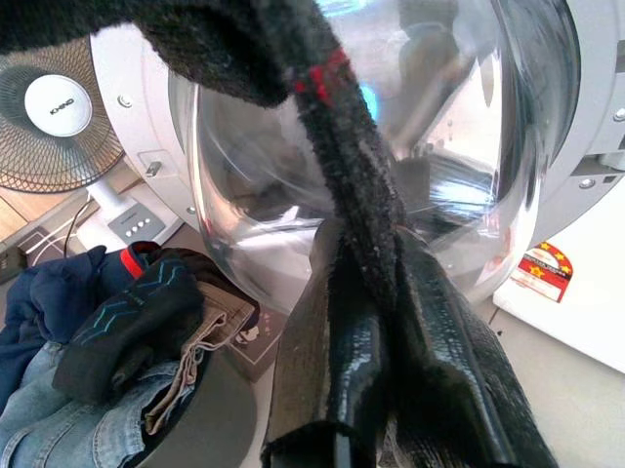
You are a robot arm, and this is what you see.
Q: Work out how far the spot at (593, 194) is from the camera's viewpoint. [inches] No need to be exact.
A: Roughly 14 inches.
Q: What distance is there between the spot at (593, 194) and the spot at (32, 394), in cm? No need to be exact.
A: Approximately 54 centimeters.
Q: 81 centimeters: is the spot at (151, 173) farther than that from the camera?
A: No.
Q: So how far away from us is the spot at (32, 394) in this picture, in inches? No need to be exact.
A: About 14 inches.
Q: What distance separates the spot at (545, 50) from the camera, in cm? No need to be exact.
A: The depth is 25 centimeters.
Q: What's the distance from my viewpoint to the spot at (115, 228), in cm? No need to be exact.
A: I'd estimate 94 centimeters.
